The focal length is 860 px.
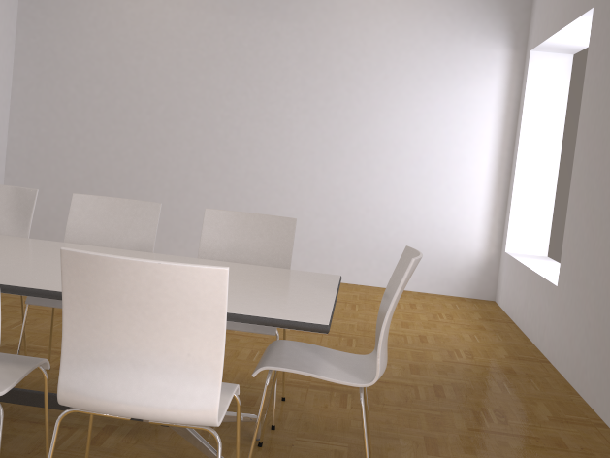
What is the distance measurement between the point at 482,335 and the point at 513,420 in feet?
7.53

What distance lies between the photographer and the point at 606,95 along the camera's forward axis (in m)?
5.35

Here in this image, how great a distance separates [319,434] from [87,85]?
592cm

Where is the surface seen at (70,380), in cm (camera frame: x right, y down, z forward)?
(-67, 44, 245)

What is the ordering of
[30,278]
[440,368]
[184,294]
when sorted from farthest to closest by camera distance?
[440,368], [30,278], [184,294]

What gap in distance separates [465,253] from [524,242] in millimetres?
597

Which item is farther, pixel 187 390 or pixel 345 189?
pixel 345 189

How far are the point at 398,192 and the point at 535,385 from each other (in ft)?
11.9

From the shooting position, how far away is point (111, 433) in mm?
3614

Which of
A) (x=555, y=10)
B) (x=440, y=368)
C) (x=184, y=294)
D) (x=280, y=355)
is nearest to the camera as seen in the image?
(x=184, y=294)

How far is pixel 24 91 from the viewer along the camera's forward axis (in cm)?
886

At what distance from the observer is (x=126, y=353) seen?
2411mm

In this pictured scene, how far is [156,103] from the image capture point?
8.77 m

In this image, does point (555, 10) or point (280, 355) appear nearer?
point (280, 355)

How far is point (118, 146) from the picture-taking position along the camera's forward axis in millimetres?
8829

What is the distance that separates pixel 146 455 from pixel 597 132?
3.54 m

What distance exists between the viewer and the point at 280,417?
13.4 feet

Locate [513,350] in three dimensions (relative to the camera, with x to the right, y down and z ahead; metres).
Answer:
(1.51, 0.88, 6.31)

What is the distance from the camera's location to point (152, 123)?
879 centimetres

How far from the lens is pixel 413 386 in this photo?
4959mm

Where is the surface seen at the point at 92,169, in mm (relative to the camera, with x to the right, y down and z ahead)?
(-2212, -621, 8871)

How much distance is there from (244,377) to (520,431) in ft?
4.81

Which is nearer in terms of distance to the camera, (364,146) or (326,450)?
(326,450)
